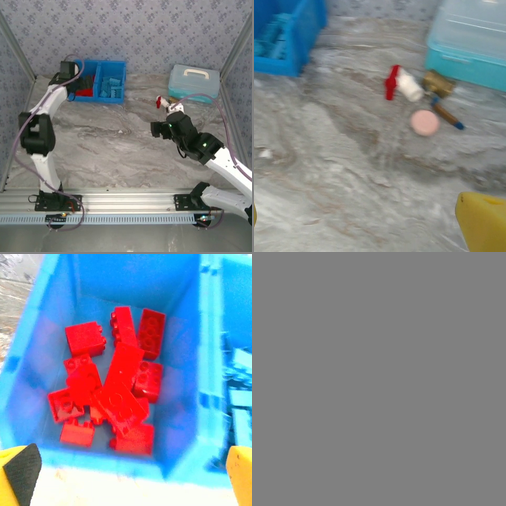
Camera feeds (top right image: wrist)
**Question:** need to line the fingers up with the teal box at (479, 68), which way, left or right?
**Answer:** right

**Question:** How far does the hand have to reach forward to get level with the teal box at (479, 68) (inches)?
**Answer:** 12

